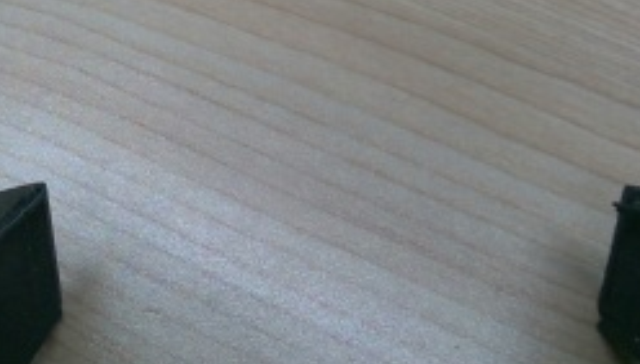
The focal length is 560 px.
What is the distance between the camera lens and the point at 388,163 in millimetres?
113

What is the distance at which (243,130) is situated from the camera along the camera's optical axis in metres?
0.114

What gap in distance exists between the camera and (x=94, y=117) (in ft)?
0.370

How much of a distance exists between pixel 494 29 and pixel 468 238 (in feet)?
0.165

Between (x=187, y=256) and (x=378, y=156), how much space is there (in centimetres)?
4.2

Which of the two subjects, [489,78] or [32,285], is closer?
[32,285]

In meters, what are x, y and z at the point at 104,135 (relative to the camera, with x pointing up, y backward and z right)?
(0.009, -0.111, -0.044)

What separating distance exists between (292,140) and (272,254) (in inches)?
0.94

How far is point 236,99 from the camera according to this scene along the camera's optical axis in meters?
0.116

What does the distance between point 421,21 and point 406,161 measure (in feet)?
0.116

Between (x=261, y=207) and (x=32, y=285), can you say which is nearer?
(x=32, y=285)

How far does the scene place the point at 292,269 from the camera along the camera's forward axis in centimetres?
10.3

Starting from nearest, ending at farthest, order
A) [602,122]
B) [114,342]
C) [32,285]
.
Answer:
[32,285] → [114,342] → [602,122]

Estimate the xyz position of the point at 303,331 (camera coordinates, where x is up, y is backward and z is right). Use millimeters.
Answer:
(-26, -99, -3)

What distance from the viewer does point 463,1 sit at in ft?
0.427

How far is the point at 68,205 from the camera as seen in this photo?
105 millimetres

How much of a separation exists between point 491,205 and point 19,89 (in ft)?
0.327

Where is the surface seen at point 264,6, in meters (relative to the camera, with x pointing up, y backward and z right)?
(0.040, -0.126, -0.013)

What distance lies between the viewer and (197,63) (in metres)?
0.119

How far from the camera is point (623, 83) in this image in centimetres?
12.4

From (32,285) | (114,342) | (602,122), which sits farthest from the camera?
(602,122)

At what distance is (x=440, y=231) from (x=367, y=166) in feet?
0.061

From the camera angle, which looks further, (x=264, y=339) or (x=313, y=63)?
(x=313, y=63)
